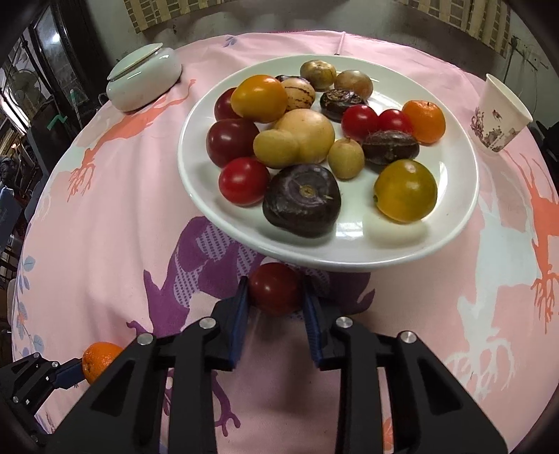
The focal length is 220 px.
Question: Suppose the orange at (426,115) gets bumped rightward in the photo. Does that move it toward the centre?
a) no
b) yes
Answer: a) no

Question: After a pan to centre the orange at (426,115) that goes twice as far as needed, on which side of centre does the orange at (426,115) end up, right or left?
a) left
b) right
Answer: a) left

